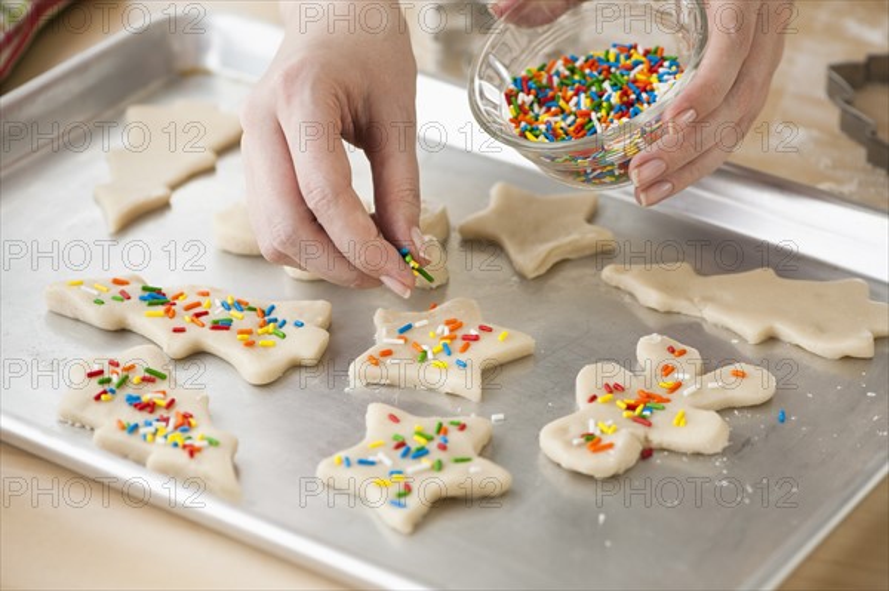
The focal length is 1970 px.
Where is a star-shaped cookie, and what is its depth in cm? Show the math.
Position in the image: (200, 323)
Opposite edges: (46, 294), (325, 344)
Apparent span = √((325 - 46)² + (344 - 294)²) = 283 px
Actual span ≈ 10.0 cm
Depth = focal length · actual span / apparent span = 1970 · 10.0 / 283 = 69.6 cm
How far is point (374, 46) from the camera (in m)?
0.688
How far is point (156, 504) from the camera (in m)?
0.622
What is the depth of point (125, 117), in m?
0.831
